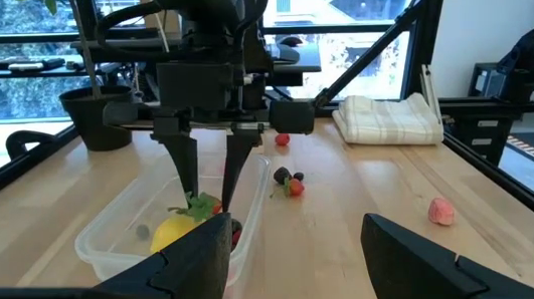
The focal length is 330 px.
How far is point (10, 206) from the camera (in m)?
0.414
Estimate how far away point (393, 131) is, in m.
0.554
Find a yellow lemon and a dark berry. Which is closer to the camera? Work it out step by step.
Yellow lemon: pixel (178, 225), depth: about 30.4 cm
Dark berry: pixel (281, 174), depth: about 45.3 cm
Compare the depths: 30.4 < 45.3
Answer: yellow lemon
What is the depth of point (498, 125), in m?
0.700
